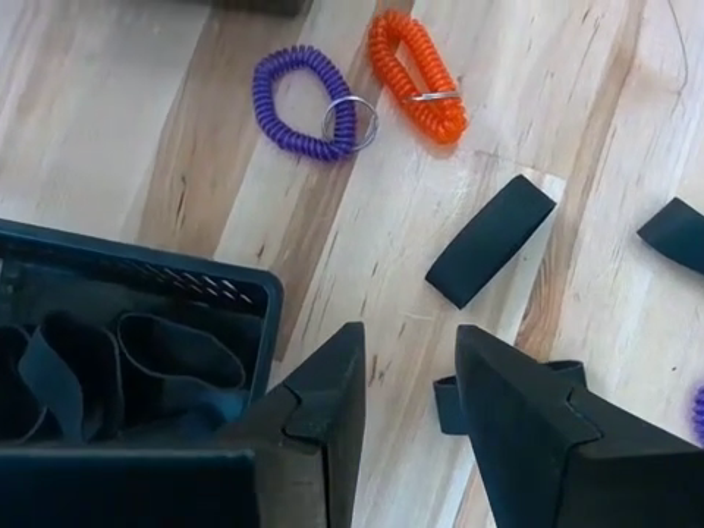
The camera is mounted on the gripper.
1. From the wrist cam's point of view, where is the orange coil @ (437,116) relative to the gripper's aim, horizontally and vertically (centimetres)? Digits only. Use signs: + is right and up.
[2.0, 4.7]
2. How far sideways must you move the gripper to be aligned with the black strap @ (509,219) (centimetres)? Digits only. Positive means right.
4.8
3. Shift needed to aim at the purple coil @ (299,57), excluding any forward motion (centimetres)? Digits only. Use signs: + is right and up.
[-3.8, 7.1]
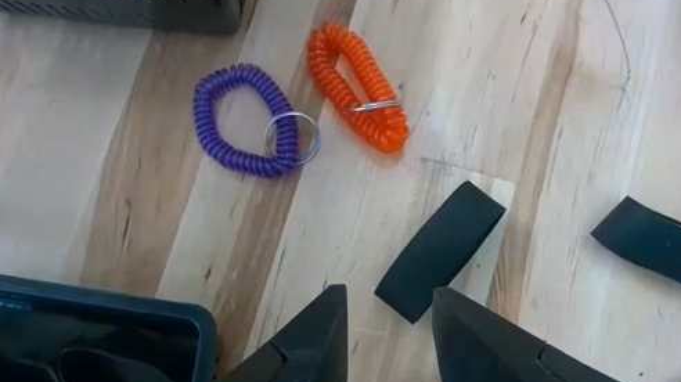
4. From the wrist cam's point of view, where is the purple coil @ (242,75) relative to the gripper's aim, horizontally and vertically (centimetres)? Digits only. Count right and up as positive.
[-5.5, 5.4]
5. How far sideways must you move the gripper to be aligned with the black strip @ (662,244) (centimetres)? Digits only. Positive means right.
10.4
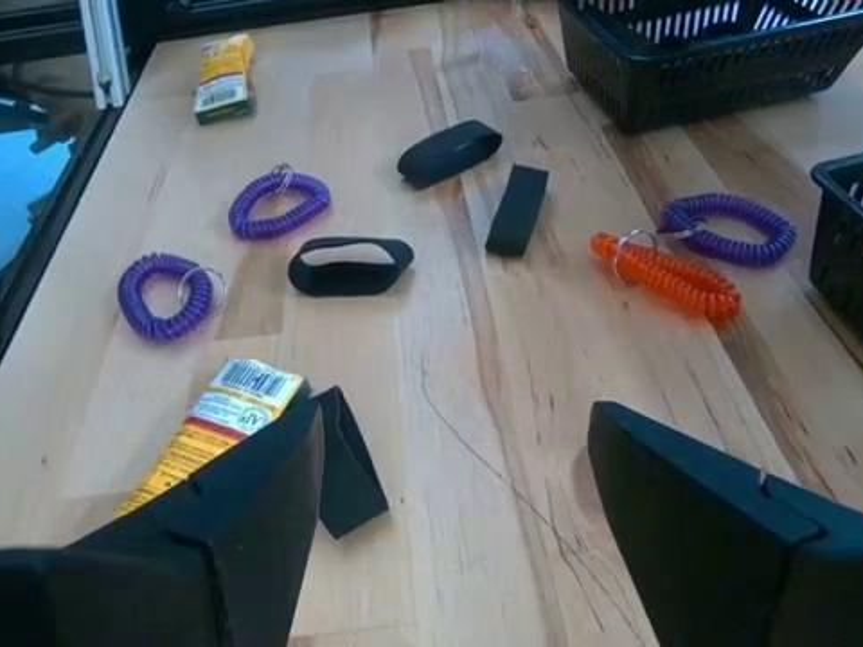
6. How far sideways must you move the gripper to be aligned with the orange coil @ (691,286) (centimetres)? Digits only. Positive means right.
10.6
